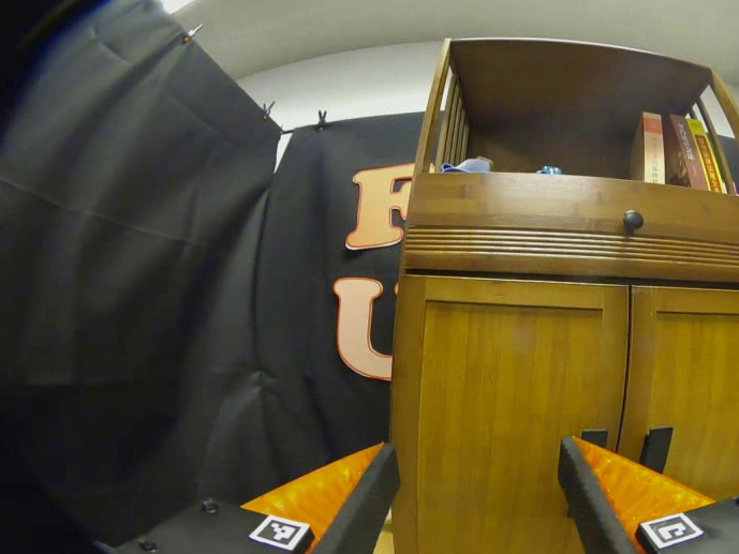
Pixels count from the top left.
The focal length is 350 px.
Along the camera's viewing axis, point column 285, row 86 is 1.728 m out.
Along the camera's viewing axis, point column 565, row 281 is 0.371 m out.
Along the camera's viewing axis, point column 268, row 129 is 1.258 m out.
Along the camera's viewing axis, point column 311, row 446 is 1.054 m out.
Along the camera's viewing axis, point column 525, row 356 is 0.374 m out.
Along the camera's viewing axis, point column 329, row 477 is 0.118 m out.
